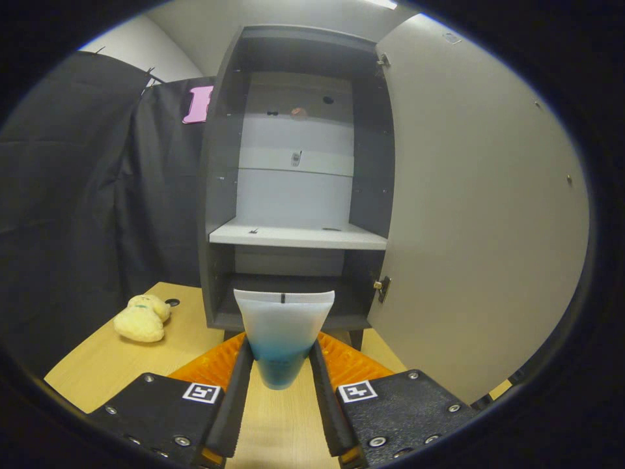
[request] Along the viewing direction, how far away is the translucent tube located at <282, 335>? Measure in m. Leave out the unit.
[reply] 0.099
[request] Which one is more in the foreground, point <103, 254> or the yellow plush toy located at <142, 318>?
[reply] yellow plush toy located at <142, 318>
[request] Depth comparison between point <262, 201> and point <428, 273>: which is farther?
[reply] point <262, 201>
